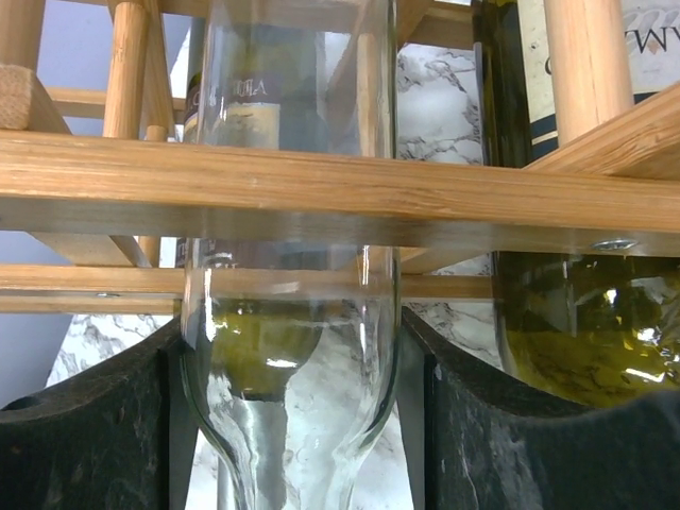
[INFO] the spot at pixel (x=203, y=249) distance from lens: 10.0 centimeters.
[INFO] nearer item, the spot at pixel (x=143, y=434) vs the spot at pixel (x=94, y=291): The spot at pixel (x=143, y=434).
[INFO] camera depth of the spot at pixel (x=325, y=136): 10.5 centimeters.
